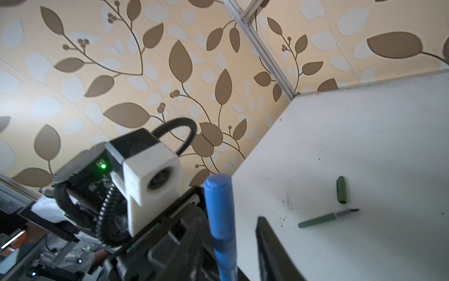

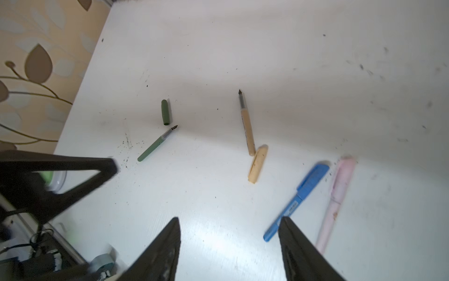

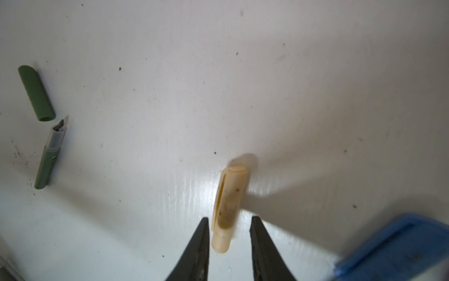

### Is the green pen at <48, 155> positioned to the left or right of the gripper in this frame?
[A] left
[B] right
A

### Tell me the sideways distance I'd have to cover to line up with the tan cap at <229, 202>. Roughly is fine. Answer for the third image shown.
Right 1 mm.

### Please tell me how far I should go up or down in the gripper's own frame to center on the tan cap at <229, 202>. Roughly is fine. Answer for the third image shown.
Up 8 mm.

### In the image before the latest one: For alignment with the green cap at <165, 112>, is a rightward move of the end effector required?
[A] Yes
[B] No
B

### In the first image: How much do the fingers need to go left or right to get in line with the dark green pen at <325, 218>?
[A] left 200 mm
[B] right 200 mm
B

